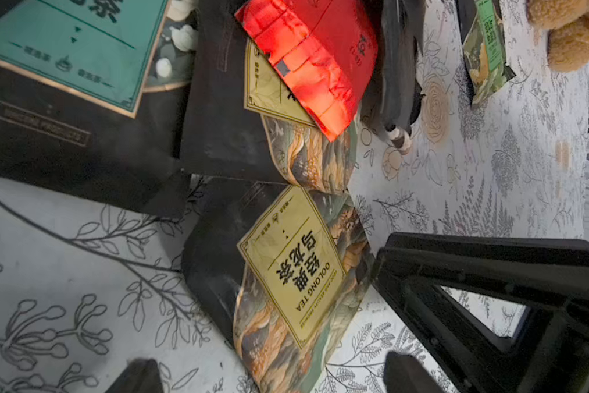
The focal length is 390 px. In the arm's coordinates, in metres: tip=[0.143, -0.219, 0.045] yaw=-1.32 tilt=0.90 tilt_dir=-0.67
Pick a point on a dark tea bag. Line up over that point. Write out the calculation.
Dark tea bag: pixel (280, 268)
Where the gripper would land: (182, 327)
Offset right in the image ~ 0.037 m
Offset up in the image ~ 0.011 m
Image right, in the arm's axes = (cos(yaw), sin(yaw)) = (cos(-1.32), sin(-1.32)) = (0.248, -0.969)
Image up, in the arm's axes = (-sin(yaw), cos(yaw)) = (0.969, 0.248)
Move = offset right * image right + offset up * image up = 0.037 * (0.248, -0.969) + 0.011 * (0.969, 0.248) = (0.020, -0.033) m
Target = tip + move = (0.143, -0.219) + (0.020, -0.033) = (0.163, -0.252) m
Length of the move = sqrt(0.020**2 + (-0.033)**2) = 0.039 m
Lined up before the move (within 0.02 m)? 0.039 >= 0.02, so no
